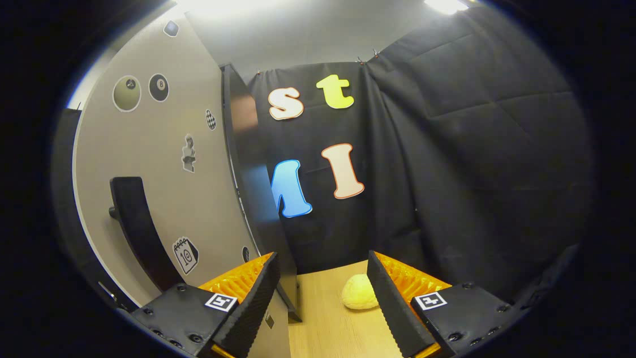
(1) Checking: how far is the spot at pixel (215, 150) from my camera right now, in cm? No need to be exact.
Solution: Roughly 30cm from the viewpoint.
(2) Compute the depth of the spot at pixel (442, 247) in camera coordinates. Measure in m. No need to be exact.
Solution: Roughly 0.65m from the viewpoint.
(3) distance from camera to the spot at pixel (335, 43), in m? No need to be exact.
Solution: The camera is 1.05m from the spot at pixel (335, 43).
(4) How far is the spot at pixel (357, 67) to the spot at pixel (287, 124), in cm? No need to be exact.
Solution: It's about 71cm.
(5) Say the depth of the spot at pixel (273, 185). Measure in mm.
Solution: That's 873mm.
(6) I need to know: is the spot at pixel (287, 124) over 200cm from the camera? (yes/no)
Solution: no
